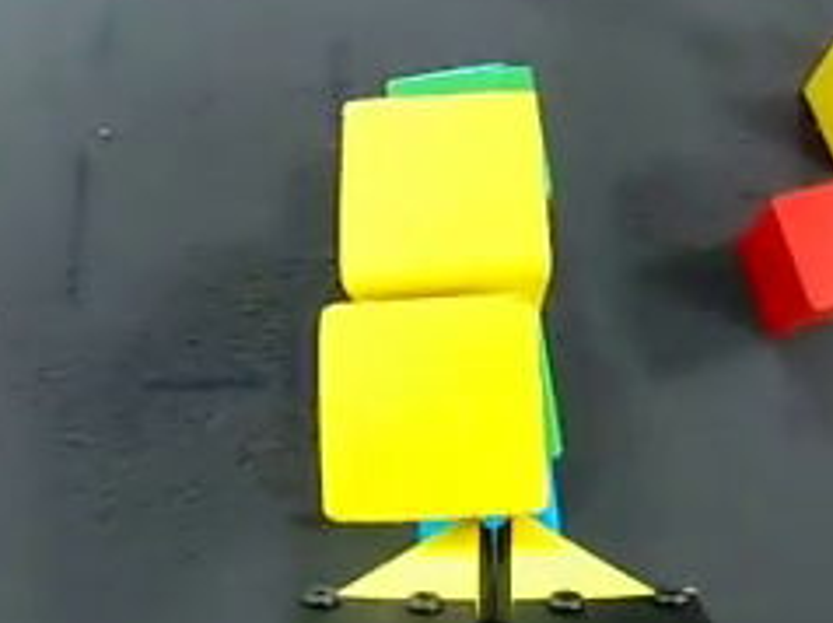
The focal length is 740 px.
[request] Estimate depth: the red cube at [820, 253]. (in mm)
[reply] 172mm
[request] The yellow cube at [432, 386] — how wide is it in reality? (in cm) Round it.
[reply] 3cm
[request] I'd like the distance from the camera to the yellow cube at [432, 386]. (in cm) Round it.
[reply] 11cm
